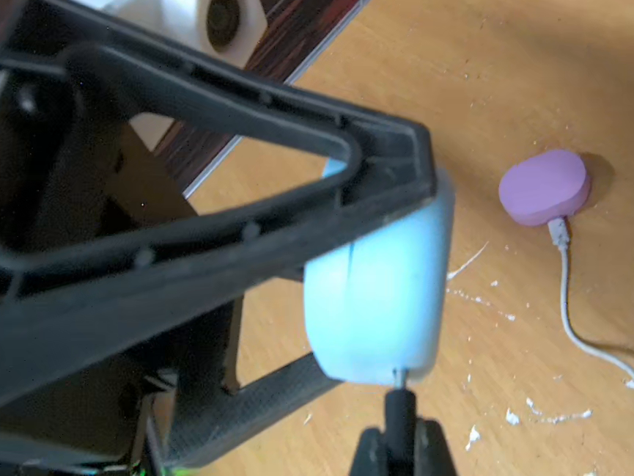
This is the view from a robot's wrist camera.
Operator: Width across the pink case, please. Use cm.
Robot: 5.7
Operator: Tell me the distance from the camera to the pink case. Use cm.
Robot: 32.9
